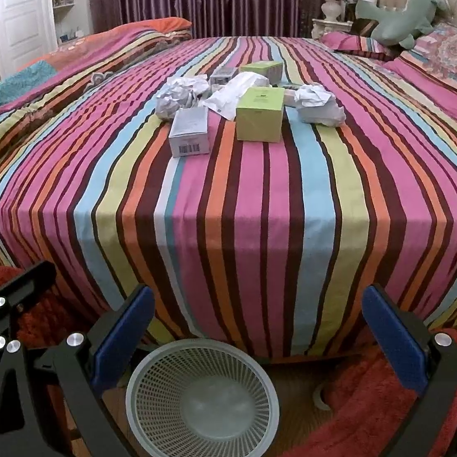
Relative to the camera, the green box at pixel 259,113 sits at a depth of 29.1 cm.
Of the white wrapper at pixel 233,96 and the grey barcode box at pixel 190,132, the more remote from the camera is the white wrapper.
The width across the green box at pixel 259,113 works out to 5.7 cm.
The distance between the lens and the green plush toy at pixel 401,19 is 70.2 cm.
